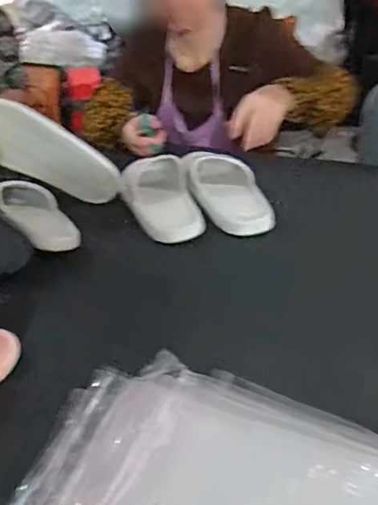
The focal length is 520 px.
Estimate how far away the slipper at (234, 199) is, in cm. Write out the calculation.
Opposite edges: (204, 151), (251, 236)
Physical size across the line of sight ≈ 16.8 cm
Size in pixels = √((251 - 204)² + (236 - 151)²) = 97 px
Distance from the camera = focal length · physical size / size in pixels = 520 · 16.8 / 97 = 90.1 cm
